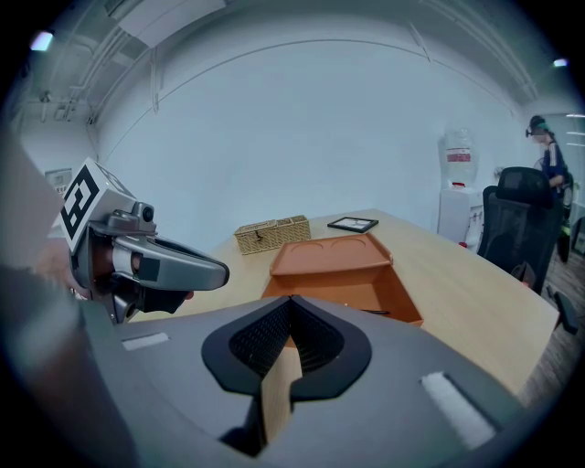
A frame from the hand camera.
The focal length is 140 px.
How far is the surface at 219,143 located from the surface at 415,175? About 1420 mm, straight-line.
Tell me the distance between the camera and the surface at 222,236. 1017 mm.
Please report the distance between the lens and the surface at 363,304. The surface at 363,304 sits about 221 mm away.
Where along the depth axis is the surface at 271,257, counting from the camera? Roughly 492 mm from the viewpoint.
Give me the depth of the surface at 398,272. I'd say 277 mm.
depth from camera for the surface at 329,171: It's 826 mm away.
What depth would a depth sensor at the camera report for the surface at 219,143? The surface at 219,143 sits about 809 mm away.
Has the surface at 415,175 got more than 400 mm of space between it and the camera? yes
